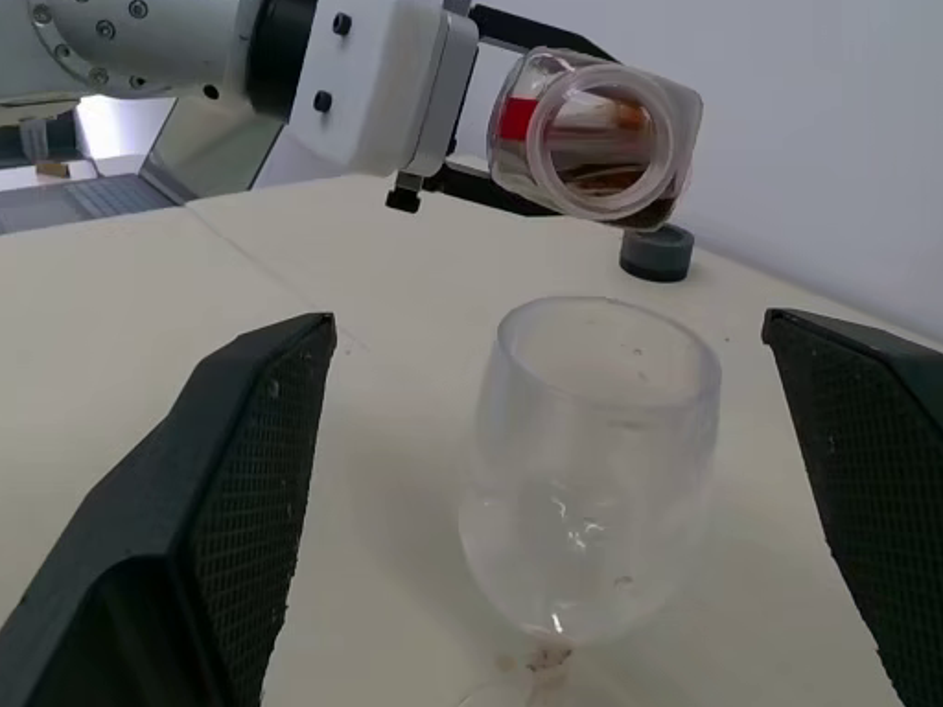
For this image, determine the depth of the bottle.
=> 19.7 cm
Could you tell me the width of the bottle?
=> 5.6 cm
